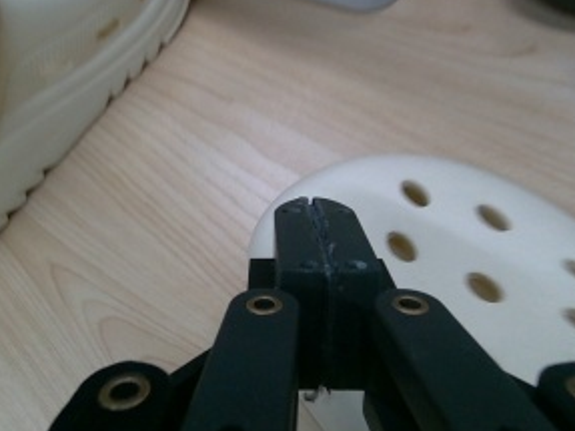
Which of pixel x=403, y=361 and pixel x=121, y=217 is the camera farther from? pixel x=121, y=217
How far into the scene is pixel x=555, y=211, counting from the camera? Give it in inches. 6.8 inches
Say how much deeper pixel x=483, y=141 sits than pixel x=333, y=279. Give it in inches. 4.5 inches
